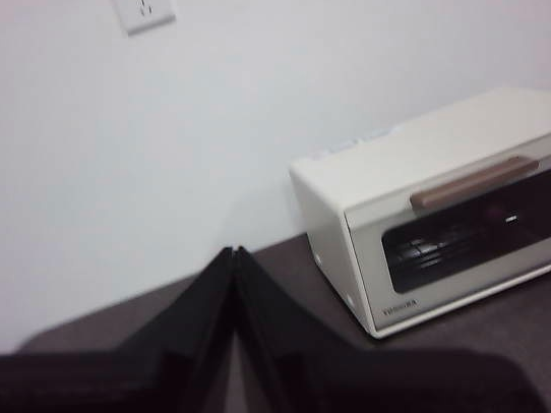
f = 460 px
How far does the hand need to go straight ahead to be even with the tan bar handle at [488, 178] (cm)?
34.5 centimeters
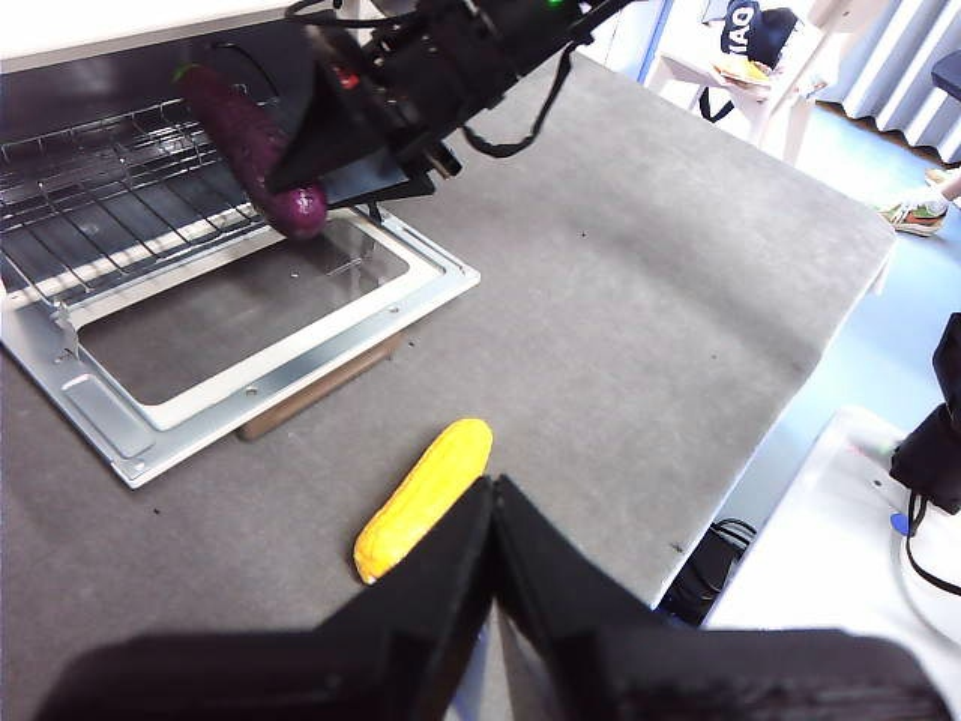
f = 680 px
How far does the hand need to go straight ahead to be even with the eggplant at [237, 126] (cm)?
35.5 centimeters
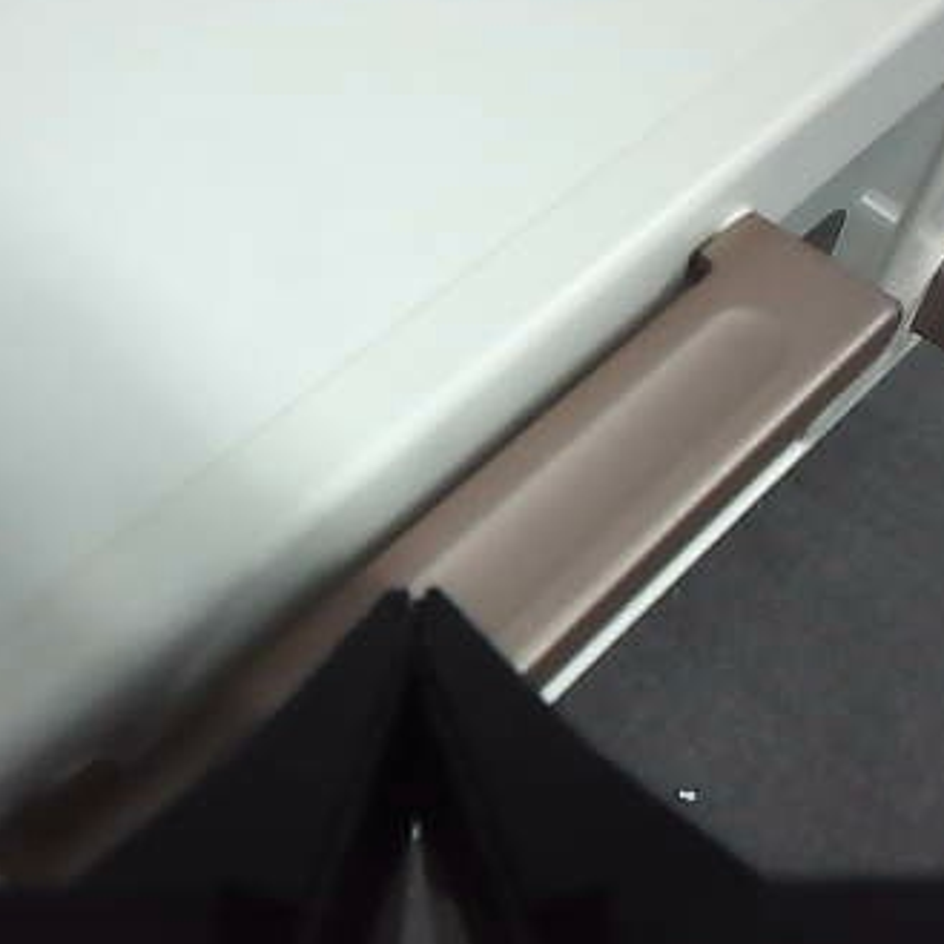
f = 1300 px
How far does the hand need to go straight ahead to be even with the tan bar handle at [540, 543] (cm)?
3.8 centimeters
